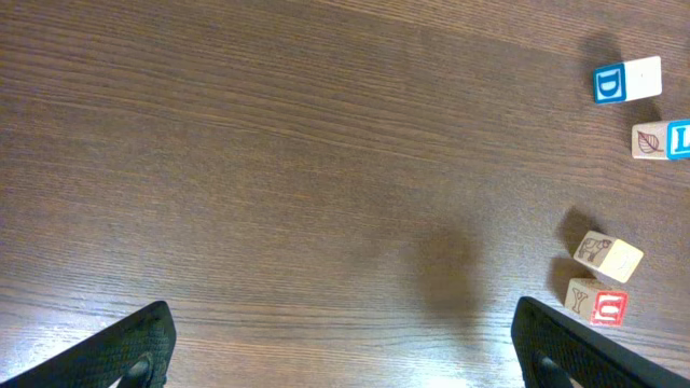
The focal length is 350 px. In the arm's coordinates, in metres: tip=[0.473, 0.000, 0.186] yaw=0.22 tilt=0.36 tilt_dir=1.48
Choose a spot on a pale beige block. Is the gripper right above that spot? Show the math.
Pale beige block: pixel (650, 133)
Going straight down, the gripper lands at: (317, 209)
Offset right in the image ≈ 0.279 m
Offset up in the image ≈ 0.066 m
Image right, in the arm's axes = (cos(yaw), sin(yaw)) = (cos(0.22), sin(0.22)) = (0.976, 0.218)
Image up, in the arm's axes = (-sin(yaw), cos(yaw)) = (-0.218, 0.976)
Move = offset right × image right + offset up × image up = 0.279 × (0.976, 0.218) + 0.066 × (-0.218, 0.976) = (0.258, 0.125) m
New position = tip + move = (0.473, 0.000) + (0.258, 0.125) = (0.731, 0.125) m
Distance to move = √(0.258² + 0.125²) = 0.287 m
Lined up (within 0.02 m)? 0.287 ≥ 0.02, so no
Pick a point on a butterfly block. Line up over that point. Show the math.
Butterfly block: pixel (605, 252)
Going straight down, the gripper lands at: (317, 209)
Offset right in the image ≈ 0.241 m
Offset up in the image ≈ -0.035 m
Image right, in the arm's axes = (cos(yaw), sin(yaw)) = (cos(0.22), sin(0.22)) = (0.976, 0.218)
Image up, in the arm's axes = (-sin(yaw), cos(yaw)) = (-0.218, 0.976)
Move = offset right × image right + offset up × image up = 0.241 × (0.976, 0.218) + (-0.035) × (-0.218, 0.976) = (0.243, 0.018) m
New position = tip + move = (0.473, 0.000) + (0.243, 0.018) = (0.716, 0.018) m
Distance to move = √(0.243² + 0.018²) = 0.244 m
Lined up to begin with (within 0.02 m)? 0.244 ≥ 0.02, so no
